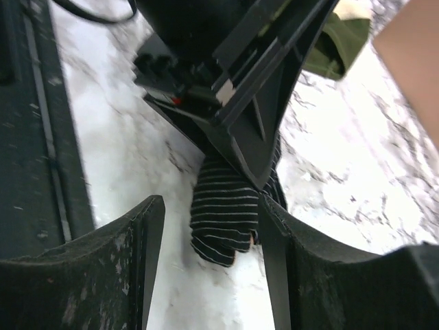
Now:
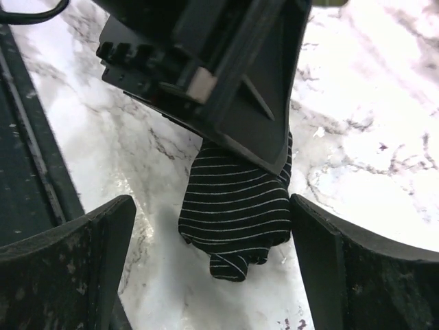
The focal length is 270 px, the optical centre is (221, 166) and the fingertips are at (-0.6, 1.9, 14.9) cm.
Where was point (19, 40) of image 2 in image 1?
[58, 30]
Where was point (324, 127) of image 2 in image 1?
[310, 173]
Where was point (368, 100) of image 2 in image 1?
[346, 160]
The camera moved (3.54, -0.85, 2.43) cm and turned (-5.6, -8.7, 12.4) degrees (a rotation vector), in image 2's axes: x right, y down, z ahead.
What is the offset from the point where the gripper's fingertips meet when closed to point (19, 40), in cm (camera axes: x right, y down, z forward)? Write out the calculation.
Same point in image 1: (58, 30)
Lens distortion: small
Without the rotation = (58, 30) rotated by (5.6, 8.7, -12.4) degrees = (77, 42)
Disparity in x = 77 − 19 = 58 px
Pixels from centre = 77 − 221 = -144 px
Depth = (focal length × move right − pixels from centre × move ahead) ÷ disparity = (270 × 3.54 − (-144) × 2.43) ÷ 58 = (955.8 − (-349.92)) ÷ 58 = 1305.72 ÷ 58 = 22.5 cm
Right of the camera ≈ -17.1 cm
Down from the camera ≈ -10.8 cm
From the fingertips = (right, down, depth) − fingertips = (-17.1, -10.8, 22.5) − (-0.6, 1.9, 14.9) = (-16.5, -12.7, 7.6) cm
Is that point where the fingertips would close? no
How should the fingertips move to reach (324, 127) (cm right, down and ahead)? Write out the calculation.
Same point in image 1: (310, 173)
Lens distortion: small
Without the rotation = (310, 173) rotated by (5.6, 8.7, -12.4) degrees = (355, 121)
Disparity in x = 355 − 324 = 31 px
Pixels from centre = 355 − 221 = 134 px
Depth = (focal length × move right − pixels from centre × move ahead) ÷ disparity = (270 × 3.54 − 134 × 2.43) ÷ 31 = (955.8 − 325.62) ÷ 31 = 630.18 ÷ 31 = 20.3 cm
Right of the camera = (x − centre x) × depth ÷ focal length = (324 − 221) × 20.3 ÷ 270 = 7.7 cm
Down from the camera = (y − centre y) × depth ÷ focal length = (127 − 166) × 20.3 ÷ 270 = -2.9 cm
From the fingertips = (right, down, depth) − fingertips = (7.7, -2.9, 20.3) − (-0.6, 1.9, 14.9) = (8.3, -4.8, 5.4) cm
Is that point where the fingertips would close? no
